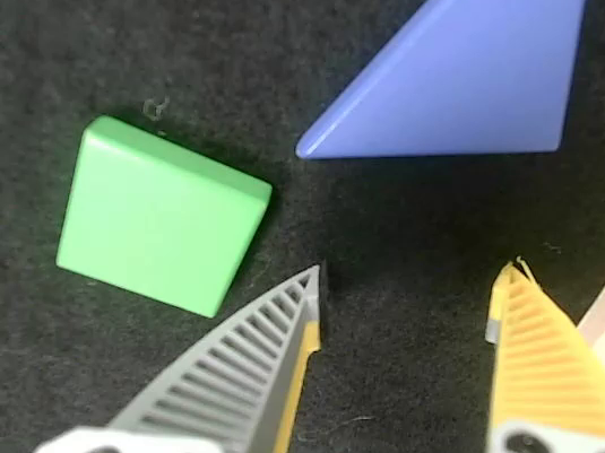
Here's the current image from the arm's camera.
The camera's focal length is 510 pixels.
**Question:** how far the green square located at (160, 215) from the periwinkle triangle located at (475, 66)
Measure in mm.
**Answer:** The distance is about 66 mm.

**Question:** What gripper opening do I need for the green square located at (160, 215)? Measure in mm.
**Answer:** Close to 35 mm.

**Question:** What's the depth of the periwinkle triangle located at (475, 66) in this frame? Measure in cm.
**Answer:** 8.3 cm from the camera.

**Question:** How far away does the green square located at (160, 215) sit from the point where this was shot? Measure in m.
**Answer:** It's about 0.102 m away.

